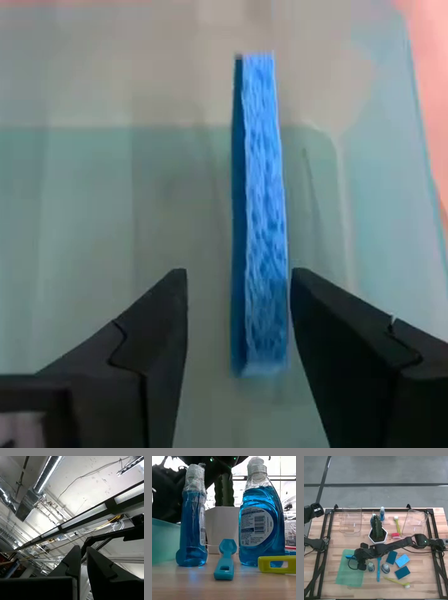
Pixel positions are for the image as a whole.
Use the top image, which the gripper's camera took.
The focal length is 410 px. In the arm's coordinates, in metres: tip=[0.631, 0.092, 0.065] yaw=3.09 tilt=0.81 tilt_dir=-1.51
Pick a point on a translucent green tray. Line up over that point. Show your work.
Translucent green tray: at (0, 236)
Where the gripper would land: (248, 289)
Error right in the picture ≈ -0.119 m
Error up in the picture ≈ 0.046 m
Picture right, in the arm's axes = (cos(yaw), sin(yaw)) = (cos(3.09), sin(3.09)) = (-0.999, 0.052)
Picture up, in the arm's axes = (-sin(yaw), cos(yaw)) = (-0.052, -0.999)
Move = error right * picture right + error up * picture up = -0.119 * (-0.999, 0.052) + 0.046 * (-0.052, -0.999) = (0.116, -0.052) m
Target = tip + move = (0.631, 0.092) + (0.116, -0.052) = (0.747, 0.040) m
Length of the move = sqrt(0.116^2 + (-0.052)^2) = 0.127 m
Lined up to begin with (within 0.02 m)? 0.127 >= 0.02, so no
